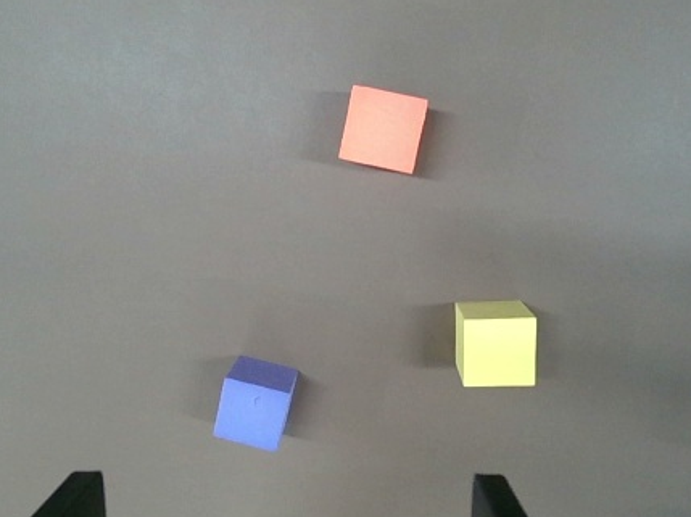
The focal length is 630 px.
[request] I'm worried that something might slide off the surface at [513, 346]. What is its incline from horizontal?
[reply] 0 deg
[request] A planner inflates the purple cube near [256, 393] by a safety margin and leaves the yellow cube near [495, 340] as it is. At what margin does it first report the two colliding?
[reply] 14.6 cm
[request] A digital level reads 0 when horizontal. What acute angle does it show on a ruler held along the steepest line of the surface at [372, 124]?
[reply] 1 deg
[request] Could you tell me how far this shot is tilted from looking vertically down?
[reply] 10 deg
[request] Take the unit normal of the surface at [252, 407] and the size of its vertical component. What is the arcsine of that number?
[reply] 90 deg
